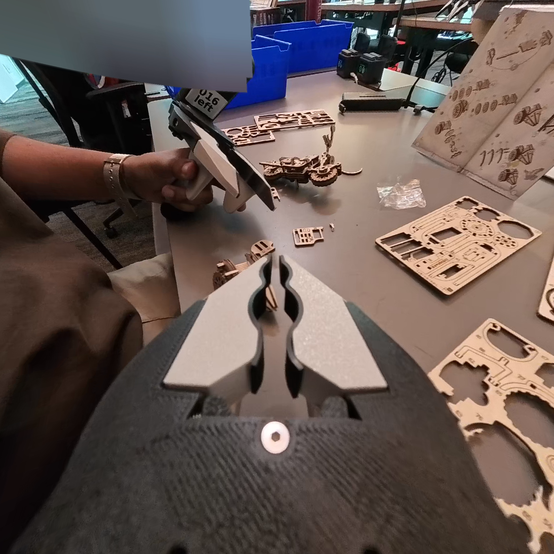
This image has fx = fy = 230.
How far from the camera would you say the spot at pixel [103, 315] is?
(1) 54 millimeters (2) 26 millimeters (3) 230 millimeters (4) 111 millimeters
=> 3
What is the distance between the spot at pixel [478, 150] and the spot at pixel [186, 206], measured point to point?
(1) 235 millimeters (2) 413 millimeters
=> 2
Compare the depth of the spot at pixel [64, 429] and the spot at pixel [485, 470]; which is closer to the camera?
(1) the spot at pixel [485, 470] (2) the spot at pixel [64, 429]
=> 1
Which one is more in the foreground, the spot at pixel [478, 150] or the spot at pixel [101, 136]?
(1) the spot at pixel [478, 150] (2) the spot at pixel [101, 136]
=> 1
